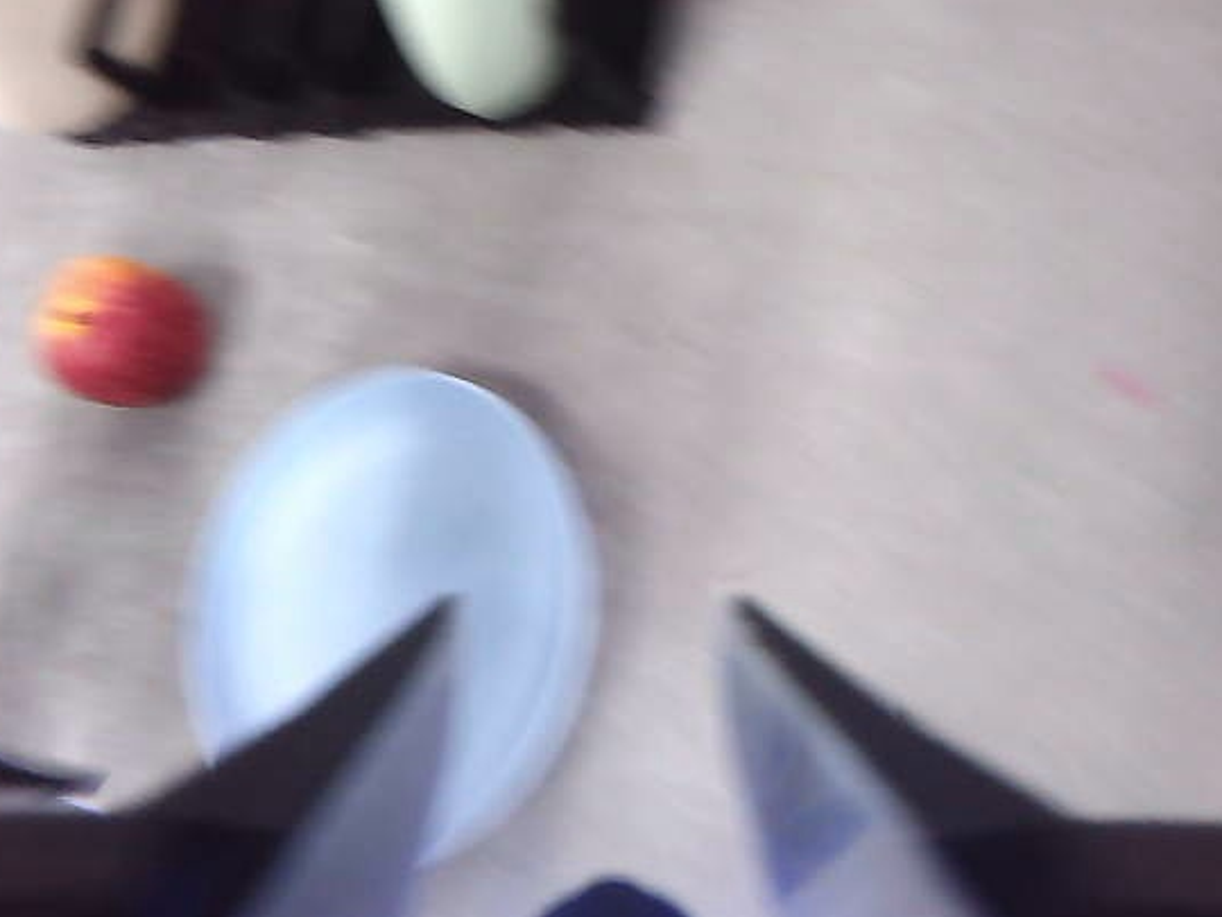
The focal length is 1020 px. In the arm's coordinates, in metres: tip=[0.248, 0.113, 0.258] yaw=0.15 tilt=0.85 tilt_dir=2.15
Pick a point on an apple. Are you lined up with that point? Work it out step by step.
Apple: pixel (121, 329)
Where the gripper would land if it went straight down: (900, 753)
Offset right in the image: about -0.337 m
Offset up in the image: about 0.195 m
Image right, in the arm's axes = (cos(yaw), sin(yaw)) = (cos(0.15), sin(0.15)) = (0.989, 0.149)
Image up, in the arm's axes = (-sin(yaw), cos(yaw)) = (-0.149, 0.989)
Move = offset right * image right + offset up * image up = -0.337 * (0.989, 0.149) + 0.195 * (-0.149, 0.989) = (-0.362, 0.143) m
New position = tip + move = (0.248, 0.113) + (-0.362, 0.143) = (-0.114, 0.256) m
Length of the move = sqrt((-0.362)^2 + 0.143^2) = 0.389 m
Lined up (within 0.02 m)? 0.389 >= 0.02, so no
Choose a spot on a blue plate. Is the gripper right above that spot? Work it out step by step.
Blue plate: pixel (403, 492)
Where the gripper would land if it went straight down: (900, 753)
Offset right in the image: about -0.208 m
Offset up in the image: about 0.115 m
Image right, in the arm's axes = (cos(yaw), sin(yaw)) = (cos(0.15), sin(0.15)) = (0.989, 0.149)
Image up, in the arm's axes = (-sin(yaw), cos(yaw)) = (-0.149, 0.989)
Move = offset right * image right + offset up * image up = -0.208 * (0.989, 0.149) + 0.115 * (-0.149, 0.989) = (-0.223, 0.083) m
New position = tip + move = (0.248, 0.113) + (-0.223, 0.083) = (0.025, 0.196) m
Length of the move = sqrt((-0.223)^2 + 0.083^2) = 0.238 m
Lined up (within 0.02 m)? 0.238 >= 0.02, so no
